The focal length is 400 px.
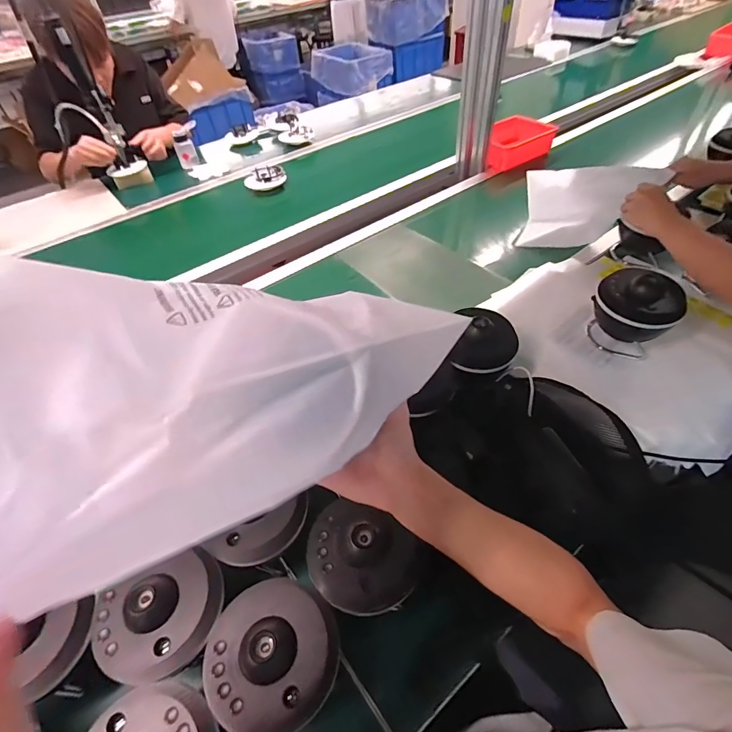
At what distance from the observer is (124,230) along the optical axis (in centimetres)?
127.9

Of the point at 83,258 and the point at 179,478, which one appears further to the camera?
the point at 83,258

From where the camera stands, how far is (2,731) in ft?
0.554

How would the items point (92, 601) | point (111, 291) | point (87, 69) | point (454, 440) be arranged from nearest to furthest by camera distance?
point (111, 291) → point (92, 601) → point (454, 440) → point (87, 69)

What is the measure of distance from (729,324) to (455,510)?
690 mm

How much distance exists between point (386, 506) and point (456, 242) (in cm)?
123.8

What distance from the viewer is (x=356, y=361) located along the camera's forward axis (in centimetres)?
26.4

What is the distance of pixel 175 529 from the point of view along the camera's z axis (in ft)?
0.681

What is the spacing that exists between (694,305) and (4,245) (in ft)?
5.523

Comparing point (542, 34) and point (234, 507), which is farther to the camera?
point (542, 34)

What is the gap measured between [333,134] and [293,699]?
174.4cm

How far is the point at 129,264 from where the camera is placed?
1272 mm

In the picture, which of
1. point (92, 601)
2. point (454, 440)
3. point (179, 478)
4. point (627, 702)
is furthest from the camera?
point (454, 440)

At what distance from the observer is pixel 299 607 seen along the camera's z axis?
0.406 meters

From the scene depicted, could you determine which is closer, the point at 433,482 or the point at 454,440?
the point at 433,482

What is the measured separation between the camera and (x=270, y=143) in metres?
1.542

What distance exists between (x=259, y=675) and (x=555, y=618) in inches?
11.23

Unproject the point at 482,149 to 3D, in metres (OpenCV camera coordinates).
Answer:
(0.343, -0.628, 1.177)

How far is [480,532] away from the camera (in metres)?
0.377

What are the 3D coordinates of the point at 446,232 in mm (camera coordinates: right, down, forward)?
(291, -474, 1440)

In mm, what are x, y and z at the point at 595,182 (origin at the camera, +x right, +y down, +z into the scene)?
(509, -404, 886)

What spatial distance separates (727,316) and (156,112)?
173.1cm

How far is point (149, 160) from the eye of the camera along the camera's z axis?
1.321m
